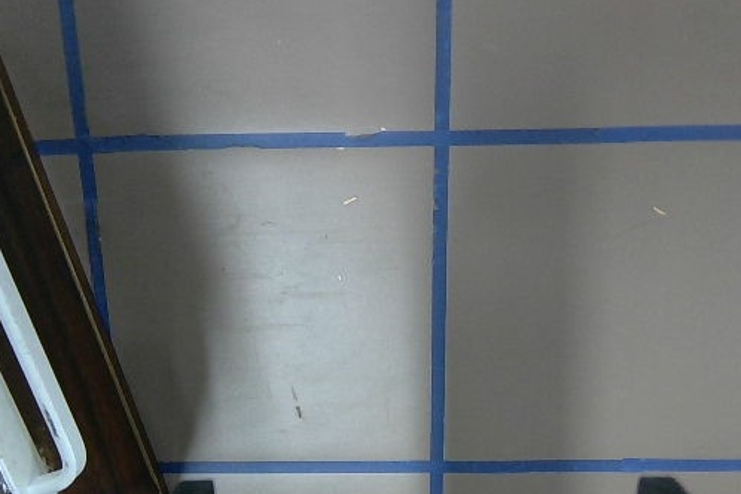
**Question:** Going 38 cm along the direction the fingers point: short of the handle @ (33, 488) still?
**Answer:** no

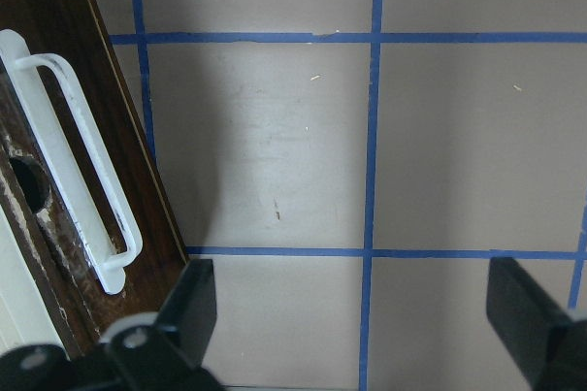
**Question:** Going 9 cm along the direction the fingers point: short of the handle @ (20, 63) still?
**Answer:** yes

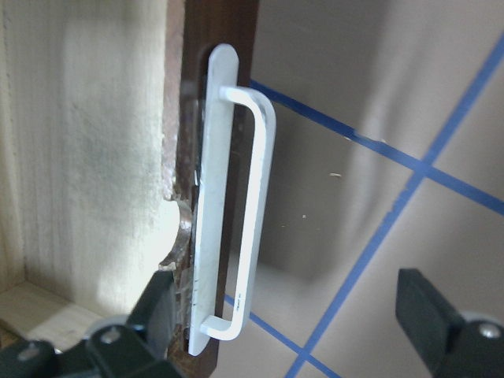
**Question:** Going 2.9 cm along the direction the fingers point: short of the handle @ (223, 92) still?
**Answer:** yes

